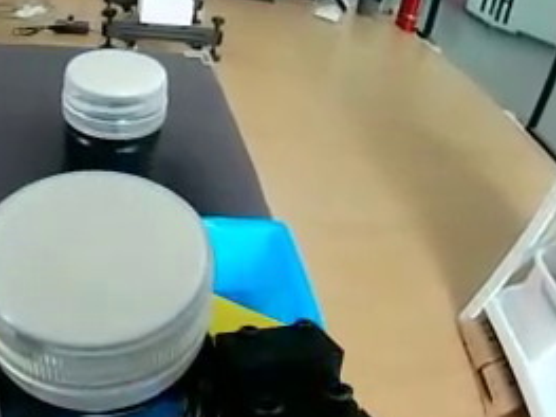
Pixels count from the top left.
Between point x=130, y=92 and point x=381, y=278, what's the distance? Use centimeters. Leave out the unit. 148
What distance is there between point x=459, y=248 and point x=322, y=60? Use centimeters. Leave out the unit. 159
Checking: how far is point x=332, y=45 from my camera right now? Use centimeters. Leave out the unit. 305
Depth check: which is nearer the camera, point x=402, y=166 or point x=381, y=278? point x=381, y=278
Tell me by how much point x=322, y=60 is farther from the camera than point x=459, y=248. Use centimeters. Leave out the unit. 104
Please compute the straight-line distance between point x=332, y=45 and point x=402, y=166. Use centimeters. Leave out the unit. 135
